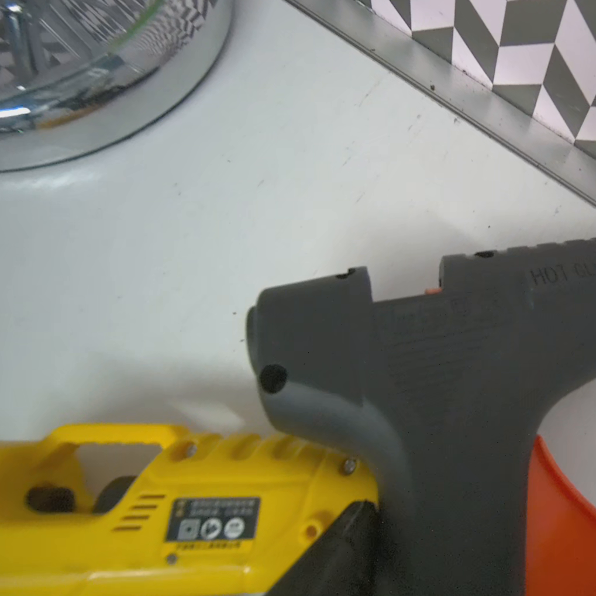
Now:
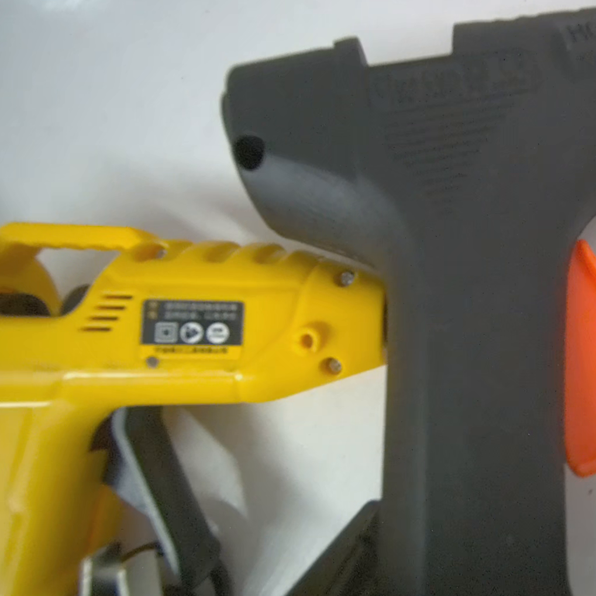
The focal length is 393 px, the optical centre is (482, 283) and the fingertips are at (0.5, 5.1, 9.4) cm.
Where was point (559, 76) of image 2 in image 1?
[524, 312]
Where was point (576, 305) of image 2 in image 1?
[533, 496]
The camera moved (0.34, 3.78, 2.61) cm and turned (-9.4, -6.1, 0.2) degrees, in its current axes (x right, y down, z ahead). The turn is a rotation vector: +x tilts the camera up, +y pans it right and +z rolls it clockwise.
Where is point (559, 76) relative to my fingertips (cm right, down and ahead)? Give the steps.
Match in image 1: (524, 312)
Lens distortion: small, but non-square pixels can throw off triangulation
Depth by eye ≈ 9.2 cm
Right of the camera ≈ 1.8 cm
Down from the camera ≈ -4.5 cm
From the fingertips = (right, down, depth) - fingertips = (1.8, -4.5, 9.2) - (0.5, 5.1, 9.4) = (1.3, -9.6, -0.2) cm
Between the fingers? no
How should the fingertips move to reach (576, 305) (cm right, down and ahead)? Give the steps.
Match in image 1: (533, 496)
Lens distortion: small, but non-square pixels can throw off triangulation
Depth by eye ≈ 10.5 cm
Right of the camera = (x - centre x) · depth / focal length = (576 - 482) · 10.5 / 393 = 2.5 cm
Down from the camera = (y - centre y) · depth / focal length = (305 - 283) · 10.5 / 393 = 0.6 cm
From the fingertips = (right, down, depth) - fingertips = (2.5, 0.6, 10.5) - (0.5, 5.1, 9.4) = (2.0, -4.5, 1.1) cm
Between the fingers? no
